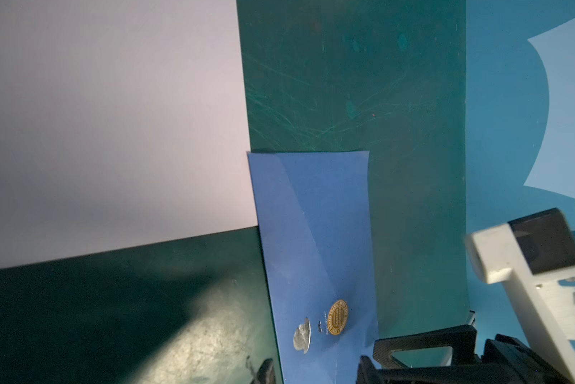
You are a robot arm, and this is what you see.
Measured left/right from the fingertips, the gold seal at pixel x=336, y=320 sits 15 millimeters right.
The along-axis distance from the fingertips to the gold seal at pixel x=336, y=320 works out to 71 millimeters.
